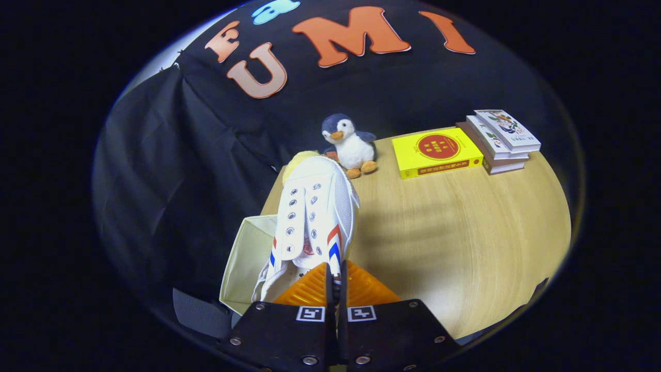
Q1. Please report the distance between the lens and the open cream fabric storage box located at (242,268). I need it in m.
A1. It's about 0.331 m away.

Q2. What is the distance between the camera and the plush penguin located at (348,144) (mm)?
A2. Somewhere near 484 mm.

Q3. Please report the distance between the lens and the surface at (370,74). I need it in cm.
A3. It's about 47.5 cm away.

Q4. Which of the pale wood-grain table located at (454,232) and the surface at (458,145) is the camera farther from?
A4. The surface at (458,145) lies farther out.

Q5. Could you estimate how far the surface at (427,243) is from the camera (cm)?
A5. It's roughly 31.0 cm from the lens.

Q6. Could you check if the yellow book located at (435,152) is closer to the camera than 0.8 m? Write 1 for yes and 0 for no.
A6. 1

